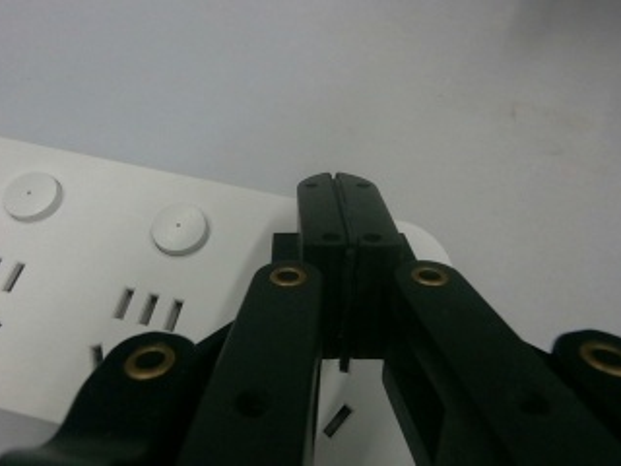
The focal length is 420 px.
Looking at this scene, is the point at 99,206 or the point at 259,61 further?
the point at 259,61

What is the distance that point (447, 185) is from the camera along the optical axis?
0.159 m

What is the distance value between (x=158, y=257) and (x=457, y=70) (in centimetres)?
15.2

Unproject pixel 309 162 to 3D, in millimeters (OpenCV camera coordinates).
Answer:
(0, -27, 161)

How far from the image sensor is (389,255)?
0.268 feet

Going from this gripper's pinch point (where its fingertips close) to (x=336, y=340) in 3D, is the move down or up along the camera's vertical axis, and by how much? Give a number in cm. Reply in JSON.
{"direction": "down", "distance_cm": 2.7}

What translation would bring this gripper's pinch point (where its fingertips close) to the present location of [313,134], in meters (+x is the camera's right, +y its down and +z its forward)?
(-0.002, -0.034, 0.059)

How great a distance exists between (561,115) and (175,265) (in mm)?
167

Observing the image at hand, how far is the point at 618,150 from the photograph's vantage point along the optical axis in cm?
17.0

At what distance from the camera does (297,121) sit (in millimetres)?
170

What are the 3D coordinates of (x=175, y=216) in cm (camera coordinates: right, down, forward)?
(-3.7, -0.5, 11.5)

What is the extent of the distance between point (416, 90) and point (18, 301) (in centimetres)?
16.1

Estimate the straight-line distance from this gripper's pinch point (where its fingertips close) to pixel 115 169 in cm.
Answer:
6.3

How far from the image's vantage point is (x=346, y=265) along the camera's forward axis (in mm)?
82

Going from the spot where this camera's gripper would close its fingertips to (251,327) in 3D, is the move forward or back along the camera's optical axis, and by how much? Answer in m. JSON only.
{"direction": "back", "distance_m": 0.044}

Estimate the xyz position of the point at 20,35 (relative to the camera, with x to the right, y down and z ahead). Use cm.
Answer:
(-13.0, -8.8, 18.5)

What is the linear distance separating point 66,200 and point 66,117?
0.225ft

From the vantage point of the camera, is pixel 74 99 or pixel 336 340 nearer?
pixel 336 340

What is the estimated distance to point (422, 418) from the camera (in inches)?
2.71

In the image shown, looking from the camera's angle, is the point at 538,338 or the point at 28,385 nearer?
the point at 28,385

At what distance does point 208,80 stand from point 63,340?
12.1 centimetres

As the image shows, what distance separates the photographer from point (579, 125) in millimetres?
175

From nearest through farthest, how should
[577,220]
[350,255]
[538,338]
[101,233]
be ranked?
[350,255] < [101,233] < [538,338] < [577,220]

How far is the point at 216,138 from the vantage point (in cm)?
16.4

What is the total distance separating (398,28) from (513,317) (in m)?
0.140

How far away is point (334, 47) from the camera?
0.624 feet

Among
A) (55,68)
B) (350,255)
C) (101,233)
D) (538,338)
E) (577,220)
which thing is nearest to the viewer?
(350,255)
